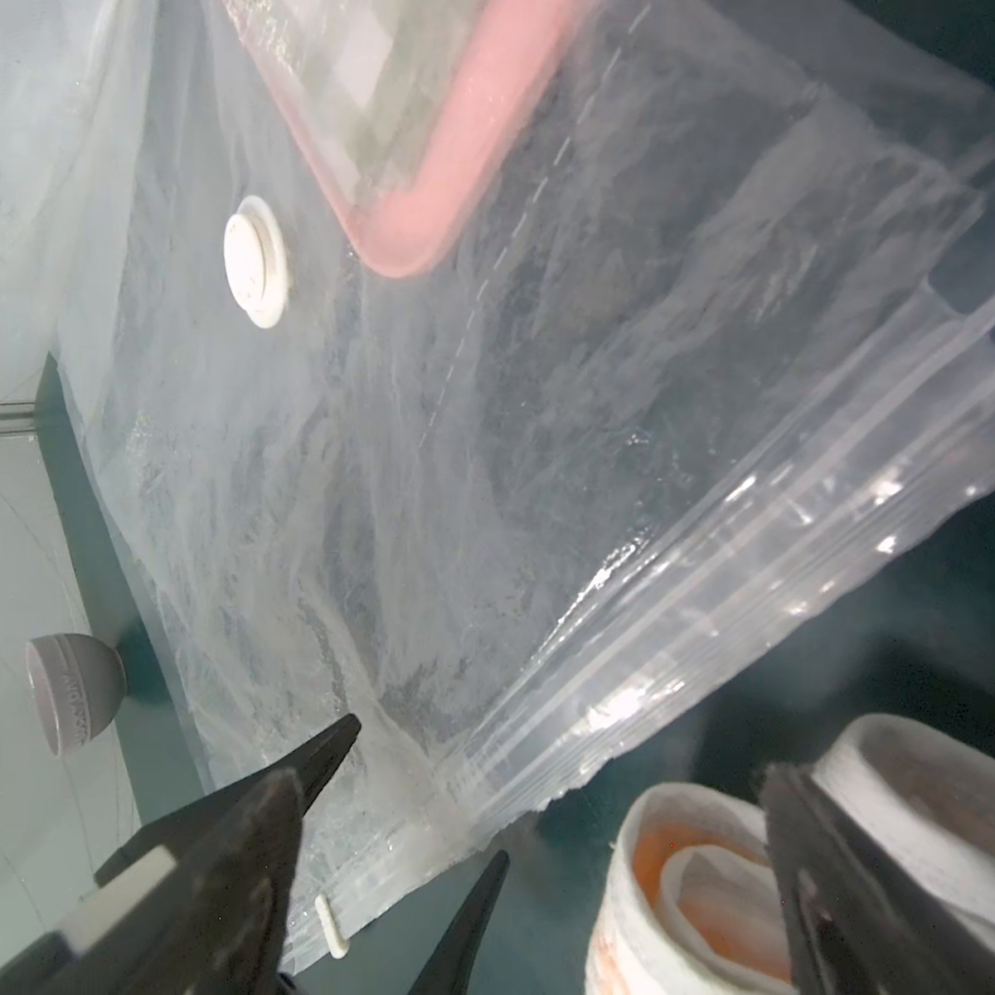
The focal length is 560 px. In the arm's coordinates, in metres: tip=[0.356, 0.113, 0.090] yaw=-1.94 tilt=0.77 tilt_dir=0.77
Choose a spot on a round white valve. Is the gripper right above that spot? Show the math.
Round white valve: at (255, 246)
Spot straight below the gripper: (702, 654)
Error right in the image ≈ -0.228 m
Error up in the image ≈ 0.130 m
Image right, in the arm's axes = (cos(yaw), sin(yaw)) = (cos(-1.94), sin(-1.94)) = (-0.361, -0.933)
Image up, in the arm's axes = (-sin(yaw), cos(yaw)) = (0.933, -0.361)
Move = error right * image right + error up * image up = -0.228 * (-0.361, -0.933) + 0.130 * (0.933, -0.361) = (0.204, 0.166) m
New position = tip + move = (0.356, 0.113) + (0.204, 0.166) = (0.560, 0.279) m
Length of the move = sqrt(0.204^2 + 0.166^2) = 0.263 m
Lined up (within 0.02 m)? 0.263 >= 0.02, so no
